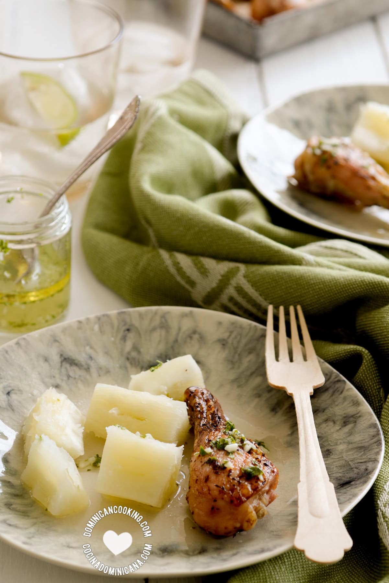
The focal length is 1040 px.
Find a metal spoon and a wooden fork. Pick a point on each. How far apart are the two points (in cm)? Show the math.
Metal spoon: pixel (83, 166), depth ~ 66.3 cm
Wooden fork: pixel (313, 470), depth ~ 50.4 cm
Offset across the image ~ 21.0 cm
Depth offset = 66.3 - 50.4 = 15.9 cm
Straight-line distance = sqrt(offset across the image**2 + depth offset**2) = sqrt(21.0**2 + 15.9**2) = 26.3 cm
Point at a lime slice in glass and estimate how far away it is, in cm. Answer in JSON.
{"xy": [52, 104], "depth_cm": 72.9}
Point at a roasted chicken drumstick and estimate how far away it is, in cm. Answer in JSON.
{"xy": [225, 470], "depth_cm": 50.2}
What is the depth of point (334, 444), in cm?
56.0
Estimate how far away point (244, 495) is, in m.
0.493
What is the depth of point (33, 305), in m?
0.636
